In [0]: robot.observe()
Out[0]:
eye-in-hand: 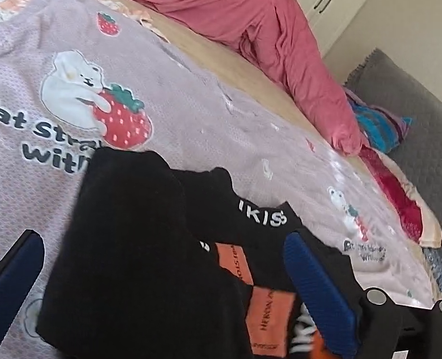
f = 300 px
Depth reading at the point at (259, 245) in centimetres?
33.6 cm
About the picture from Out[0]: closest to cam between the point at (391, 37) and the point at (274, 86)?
the point at (274, 86)
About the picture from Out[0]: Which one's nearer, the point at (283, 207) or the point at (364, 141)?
the point at (283, 207)
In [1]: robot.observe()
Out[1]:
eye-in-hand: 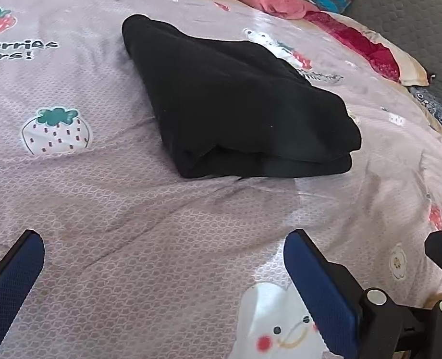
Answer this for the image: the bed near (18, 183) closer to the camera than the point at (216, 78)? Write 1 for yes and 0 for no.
1
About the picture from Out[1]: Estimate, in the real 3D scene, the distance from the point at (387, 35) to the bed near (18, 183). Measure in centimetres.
165.3 cm
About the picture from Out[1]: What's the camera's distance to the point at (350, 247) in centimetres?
22.6 cm
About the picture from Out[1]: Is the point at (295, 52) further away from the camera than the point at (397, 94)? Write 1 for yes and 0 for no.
0
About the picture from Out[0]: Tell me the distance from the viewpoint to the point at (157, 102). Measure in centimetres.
40.8 cm
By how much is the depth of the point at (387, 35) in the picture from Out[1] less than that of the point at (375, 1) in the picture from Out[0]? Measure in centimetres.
106.6 cm
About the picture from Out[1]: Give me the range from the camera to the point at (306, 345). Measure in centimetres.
15.8 cm
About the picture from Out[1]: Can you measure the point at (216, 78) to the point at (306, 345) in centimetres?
20.3 cm
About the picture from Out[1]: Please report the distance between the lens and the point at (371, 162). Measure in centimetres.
36.0 cm
